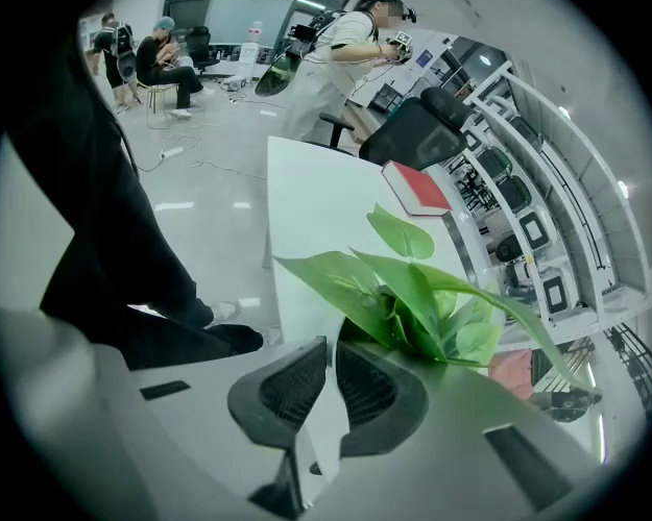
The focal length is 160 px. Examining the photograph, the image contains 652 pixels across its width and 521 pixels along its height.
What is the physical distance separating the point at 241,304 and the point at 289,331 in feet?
2.65

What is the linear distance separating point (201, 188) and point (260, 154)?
2.069 feet

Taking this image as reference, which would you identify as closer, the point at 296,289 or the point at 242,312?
the point at 296,289

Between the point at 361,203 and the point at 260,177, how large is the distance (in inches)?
47.01

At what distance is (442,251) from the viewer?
1.343 feet

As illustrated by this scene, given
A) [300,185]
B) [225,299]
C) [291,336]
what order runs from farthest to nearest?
[225,299]
[300,185]
[291,336]

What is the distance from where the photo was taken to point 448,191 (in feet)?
4.08

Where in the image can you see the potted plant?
(423, 300)

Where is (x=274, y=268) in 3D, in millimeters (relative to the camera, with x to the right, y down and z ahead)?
(-67, 10, 200)

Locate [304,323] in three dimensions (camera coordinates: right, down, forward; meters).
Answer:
(-0.028, 0.079, 0.188)

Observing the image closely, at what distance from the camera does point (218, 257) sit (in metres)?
0.87

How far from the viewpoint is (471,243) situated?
3.421 feet

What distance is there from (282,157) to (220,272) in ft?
2.73

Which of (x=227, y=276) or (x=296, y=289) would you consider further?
(x=227, y=276)

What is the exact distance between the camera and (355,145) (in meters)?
2.05

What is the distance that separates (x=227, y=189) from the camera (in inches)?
40.75

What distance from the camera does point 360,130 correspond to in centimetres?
221.4

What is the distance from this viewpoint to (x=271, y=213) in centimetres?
22.8
